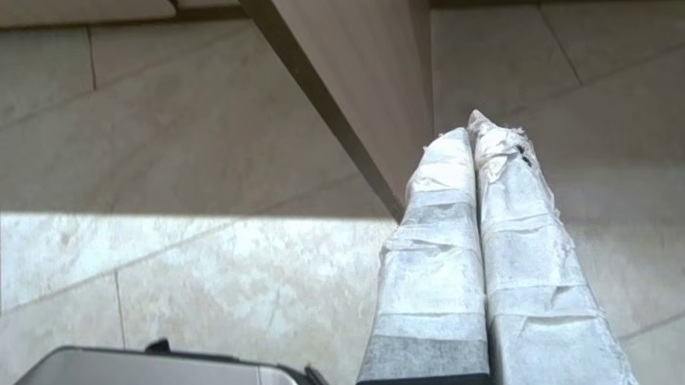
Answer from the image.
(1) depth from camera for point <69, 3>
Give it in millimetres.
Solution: Point <69, 3> sits about 1041 mm away.
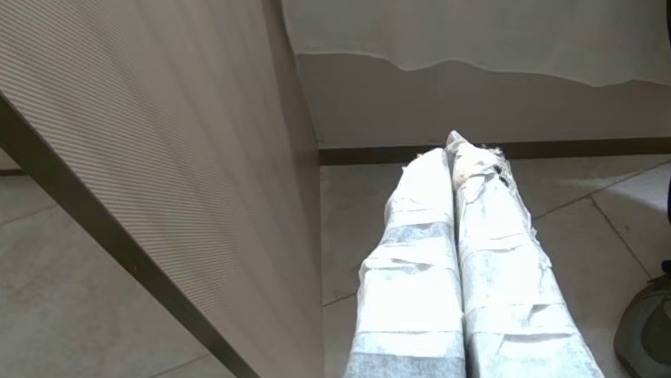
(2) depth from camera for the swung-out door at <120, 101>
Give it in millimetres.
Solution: The swung-out door at <120, 101> sits about 273 mm away.
